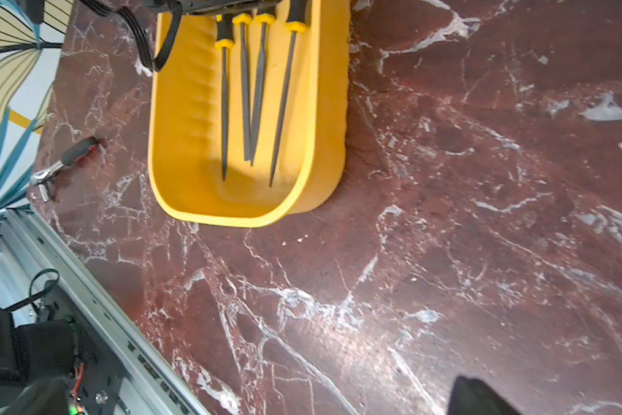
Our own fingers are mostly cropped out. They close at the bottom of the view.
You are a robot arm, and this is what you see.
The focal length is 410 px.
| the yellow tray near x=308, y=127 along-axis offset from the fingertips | 16.9 centimetres |
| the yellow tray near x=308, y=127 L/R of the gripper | Right |
